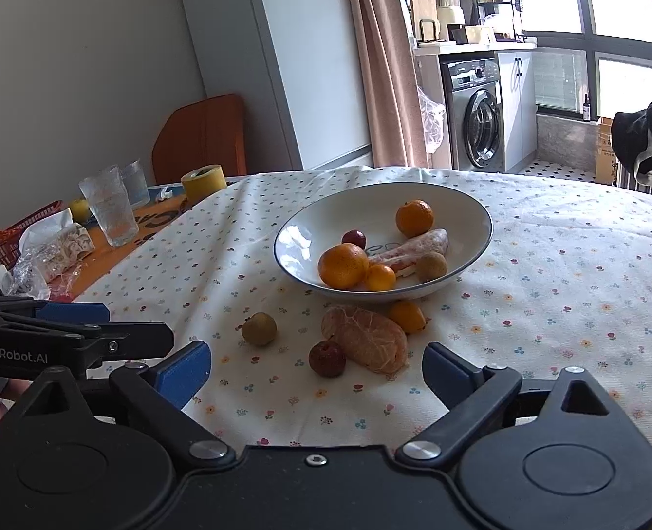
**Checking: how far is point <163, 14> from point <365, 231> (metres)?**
approx. 1.376 m

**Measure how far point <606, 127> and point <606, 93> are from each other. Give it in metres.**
approx. 0.461 m

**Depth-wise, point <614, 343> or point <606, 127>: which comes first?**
point <614, 343>

